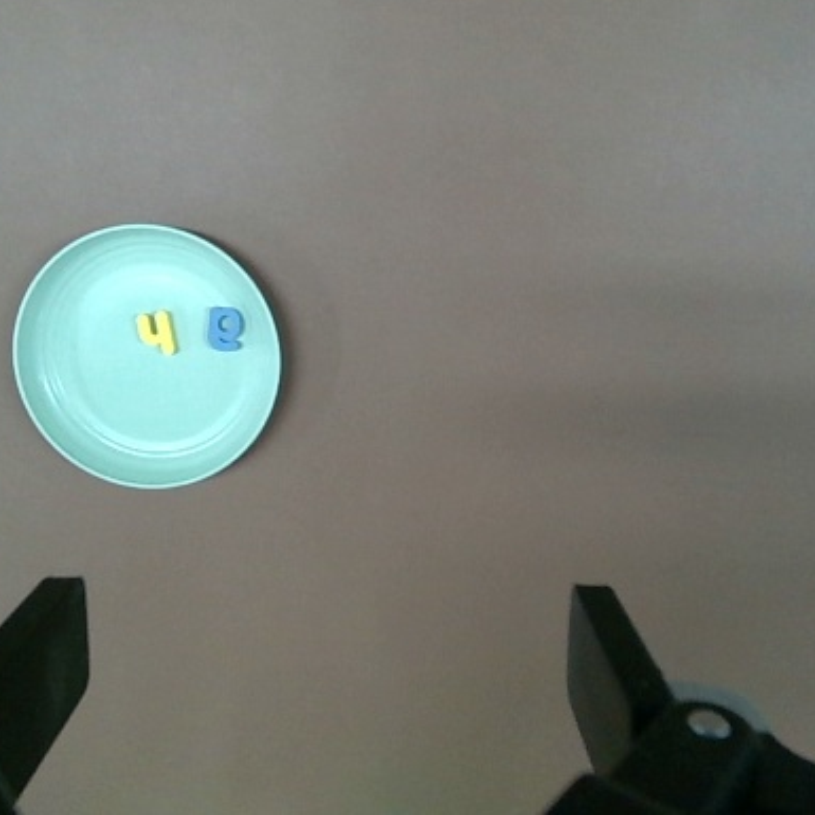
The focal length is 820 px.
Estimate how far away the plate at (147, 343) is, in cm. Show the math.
Physical size: about 19.9 cm
Opposite edges: (13, 356), (280, 356)
Apparent size = 280 - 13 = 267 px
Distance from the camera = focal length * physical size / apparent size = 820 * 19.9 / 267 = 61.1 cm
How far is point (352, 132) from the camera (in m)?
0.604
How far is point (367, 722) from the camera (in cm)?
67.7
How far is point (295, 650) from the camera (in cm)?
66.8
